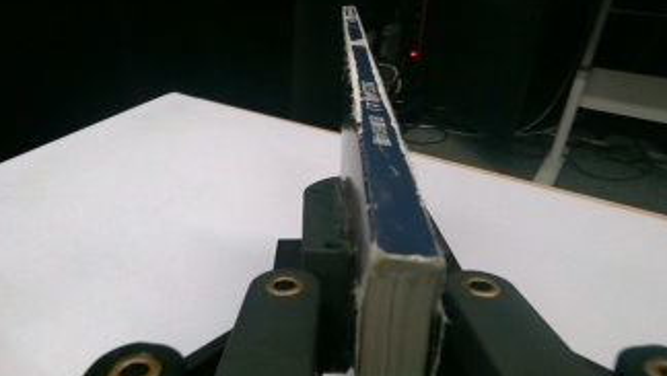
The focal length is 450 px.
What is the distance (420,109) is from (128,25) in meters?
1.270

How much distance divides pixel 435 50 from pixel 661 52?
0.763 m

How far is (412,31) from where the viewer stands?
1911mm

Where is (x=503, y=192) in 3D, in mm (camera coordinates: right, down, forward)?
(157, 4, 420)

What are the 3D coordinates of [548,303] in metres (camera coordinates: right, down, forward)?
(0.145, 0.078, 0.303)

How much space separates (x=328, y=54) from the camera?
1.478 m

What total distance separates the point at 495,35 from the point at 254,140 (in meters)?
1.296

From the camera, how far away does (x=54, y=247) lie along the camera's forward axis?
1.148 feet

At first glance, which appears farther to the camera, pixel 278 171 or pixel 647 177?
pixel 647 177

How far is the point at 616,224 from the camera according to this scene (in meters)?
0.377

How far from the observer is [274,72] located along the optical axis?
57.76 inches

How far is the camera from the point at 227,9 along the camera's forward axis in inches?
51.77

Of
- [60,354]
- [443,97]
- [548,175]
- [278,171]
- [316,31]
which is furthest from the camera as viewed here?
[443,97]

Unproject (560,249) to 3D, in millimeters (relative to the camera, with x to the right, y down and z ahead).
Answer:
(176, 48, 350)

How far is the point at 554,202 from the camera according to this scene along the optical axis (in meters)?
0.407

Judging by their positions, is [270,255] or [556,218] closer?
[270,255]

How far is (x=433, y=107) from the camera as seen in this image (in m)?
2.016

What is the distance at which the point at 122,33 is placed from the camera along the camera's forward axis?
44.33 inches

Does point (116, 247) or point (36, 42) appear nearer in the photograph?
point (116, 247)

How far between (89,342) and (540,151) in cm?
187.9

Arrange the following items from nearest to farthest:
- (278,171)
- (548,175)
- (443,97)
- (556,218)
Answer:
(556,218) < (278,171) < (548,175) < (443,97)

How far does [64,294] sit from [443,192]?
12.63 inches

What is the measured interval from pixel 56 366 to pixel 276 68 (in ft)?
4.288
